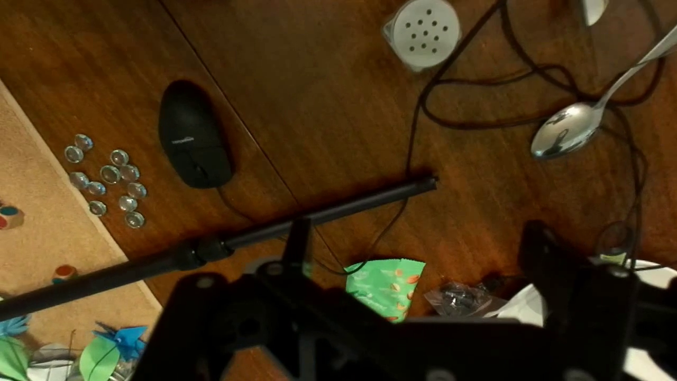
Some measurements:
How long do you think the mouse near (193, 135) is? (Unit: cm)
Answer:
Approximately 10.5 centimetres.
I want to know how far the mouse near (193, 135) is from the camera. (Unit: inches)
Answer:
Approximately 14.3 inches.
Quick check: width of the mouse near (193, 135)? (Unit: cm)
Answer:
Approximately 6.1 centimetres.
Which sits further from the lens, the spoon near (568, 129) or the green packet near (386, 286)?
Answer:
The green packet.
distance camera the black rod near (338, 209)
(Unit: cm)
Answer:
Approximately 38.3 centimetres.
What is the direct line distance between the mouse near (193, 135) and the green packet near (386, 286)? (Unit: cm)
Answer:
Approximately 25.3 centimetres.
